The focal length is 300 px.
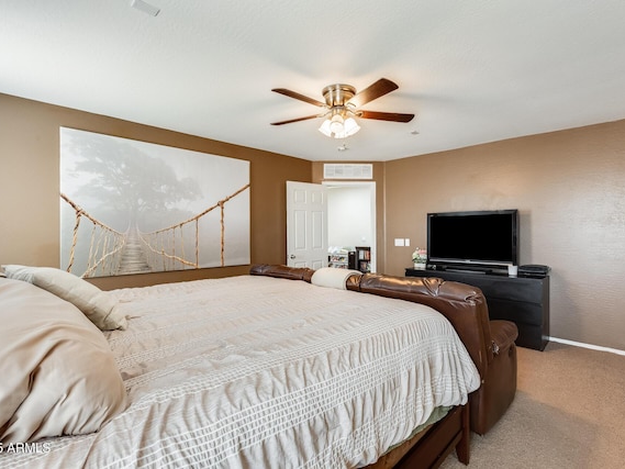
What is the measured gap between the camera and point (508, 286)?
11.4ft

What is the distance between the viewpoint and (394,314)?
1.57m

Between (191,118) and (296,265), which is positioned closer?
(191,118)

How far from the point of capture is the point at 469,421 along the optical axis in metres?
1.79

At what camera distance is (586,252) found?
338cm

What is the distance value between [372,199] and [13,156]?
4435 mm

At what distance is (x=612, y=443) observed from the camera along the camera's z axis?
5.95ft

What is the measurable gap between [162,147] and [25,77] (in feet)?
4.12

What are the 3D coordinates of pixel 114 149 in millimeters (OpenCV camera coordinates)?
(-2075, -890, 3281)

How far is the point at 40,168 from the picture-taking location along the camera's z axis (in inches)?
116

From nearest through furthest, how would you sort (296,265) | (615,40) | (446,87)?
(615,40)
(446,87)
(296,265)

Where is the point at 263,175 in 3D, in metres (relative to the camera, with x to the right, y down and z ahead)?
(-0.73, -0.89, 4.56)

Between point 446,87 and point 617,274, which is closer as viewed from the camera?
point 446,87

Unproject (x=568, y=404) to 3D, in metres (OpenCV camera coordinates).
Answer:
(1.95, 1.30, 2.23)

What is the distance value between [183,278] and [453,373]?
3228mm

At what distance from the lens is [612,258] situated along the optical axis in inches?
127

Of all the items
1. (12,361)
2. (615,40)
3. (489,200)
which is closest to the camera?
(12,361)

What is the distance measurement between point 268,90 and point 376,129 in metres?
1.47

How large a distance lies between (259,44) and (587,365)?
4086 millimetres

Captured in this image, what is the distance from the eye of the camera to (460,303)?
5.48 ft

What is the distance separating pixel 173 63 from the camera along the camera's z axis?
2.25 metres

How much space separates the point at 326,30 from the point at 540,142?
3318 mm

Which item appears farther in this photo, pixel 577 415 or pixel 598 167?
pixel 598 167
